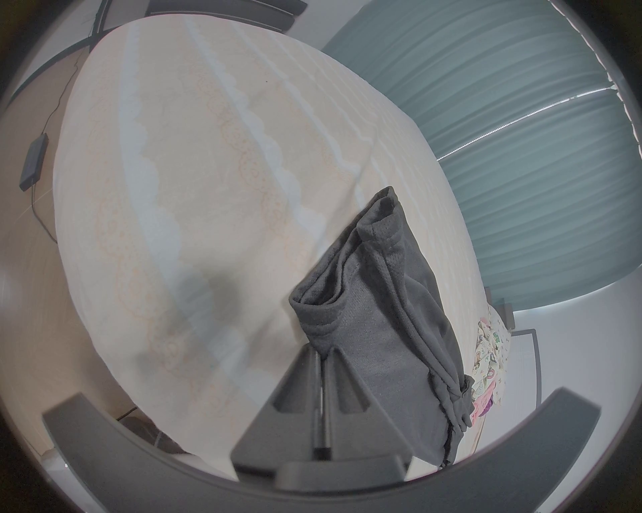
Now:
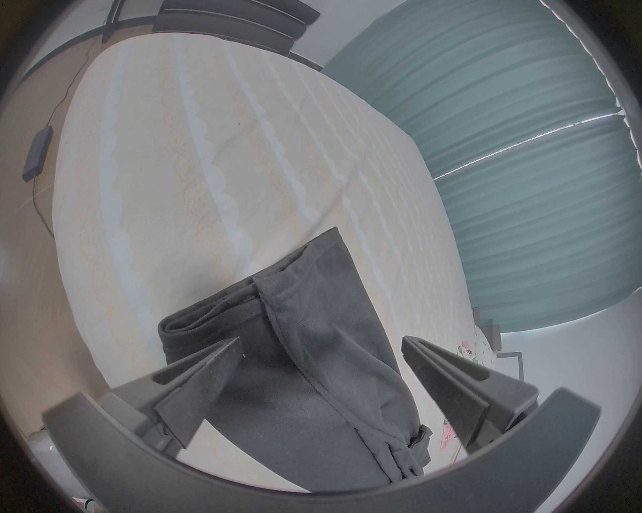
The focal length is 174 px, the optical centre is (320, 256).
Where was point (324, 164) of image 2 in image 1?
[349, 127]
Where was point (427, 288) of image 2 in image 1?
[450, 258]
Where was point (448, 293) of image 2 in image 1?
[466, 267]
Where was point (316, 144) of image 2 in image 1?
[337, 109]
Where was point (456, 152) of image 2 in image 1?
[456, 131]
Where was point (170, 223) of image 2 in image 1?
[206, 154]
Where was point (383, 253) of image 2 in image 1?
[413, 217]
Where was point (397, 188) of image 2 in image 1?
[411, 160]
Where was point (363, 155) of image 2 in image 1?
[378, 126]
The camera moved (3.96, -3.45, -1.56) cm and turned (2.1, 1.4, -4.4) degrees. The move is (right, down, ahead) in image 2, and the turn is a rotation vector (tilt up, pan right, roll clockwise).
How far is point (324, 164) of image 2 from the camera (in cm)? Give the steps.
In image 1: (349, 127)
Lens distortion: too large to triangulate
Depth by eye ≈ 21.0 cm
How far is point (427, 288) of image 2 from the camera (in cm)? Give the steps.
In image 1: (450, 258)
Lens distortion: too large to triangulate
Depth by eye ≈ 36.9 cm
